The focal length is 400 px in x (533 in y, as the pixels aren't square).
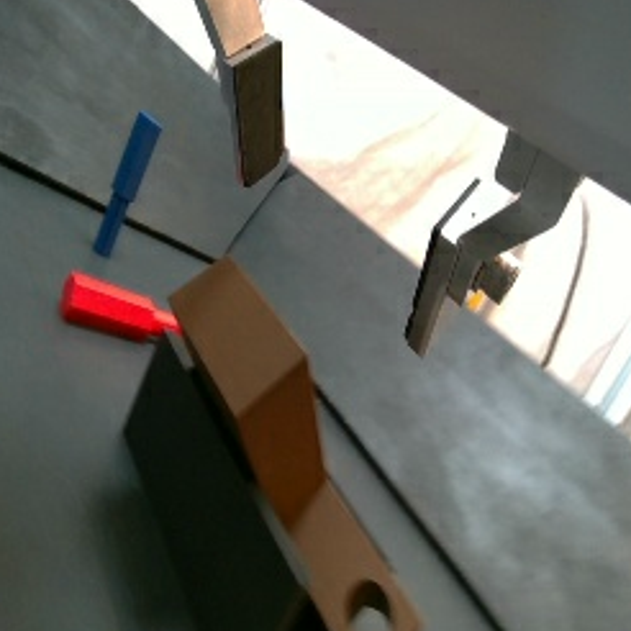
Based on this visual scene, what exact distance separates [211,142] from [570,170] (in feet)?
1.765

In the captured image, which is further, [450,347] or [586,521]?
[450,347]

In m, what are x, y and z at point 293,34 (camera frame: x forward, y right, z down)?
(0.809, -0.044, -0.426)

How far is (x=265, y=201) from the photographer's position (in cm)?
63.8

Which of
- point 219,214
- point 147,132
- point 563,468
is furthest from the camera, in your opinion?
point 219,214

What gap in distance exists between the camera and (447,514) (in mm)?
342

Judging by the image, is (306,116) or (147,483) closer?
(147,483)

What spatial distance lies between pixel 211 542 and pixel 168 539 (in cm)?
2.9

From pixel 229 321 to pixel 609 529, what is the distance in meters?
0.347

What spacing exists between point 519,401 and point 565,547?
10.9 centimetres

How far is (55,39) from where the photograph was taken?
397mm

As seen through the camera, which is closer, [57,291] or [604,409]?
[57,291]

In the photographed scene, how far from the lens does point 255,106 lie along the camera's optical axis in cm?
14.5

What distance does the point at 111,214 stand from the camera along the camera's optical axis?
34.1 cm

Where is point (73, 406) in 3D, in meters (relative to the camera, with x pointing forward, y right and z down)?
(0.199, -0.122, 0.035)

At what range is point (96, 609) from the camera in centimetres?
13.7

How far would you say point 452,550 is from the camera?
1.068 ft

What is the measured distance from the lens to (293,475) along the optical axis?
16.9 centimetres

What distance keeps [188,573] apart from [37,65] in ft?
1.325

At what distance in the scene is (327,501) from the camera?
18.4 centimetres

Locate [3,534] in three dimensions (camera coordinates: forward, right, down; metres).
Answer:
(0.136, -0.108, 0.057)

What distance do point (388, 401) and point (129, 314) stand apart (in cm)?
25.3

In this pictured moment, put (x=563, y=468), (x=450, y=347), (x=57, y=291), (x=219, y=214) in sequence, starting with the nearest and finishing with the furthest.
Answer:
(x=57, y=291) → (x=563, y=468) → (x=450, y=347) → (x=219, y=214)
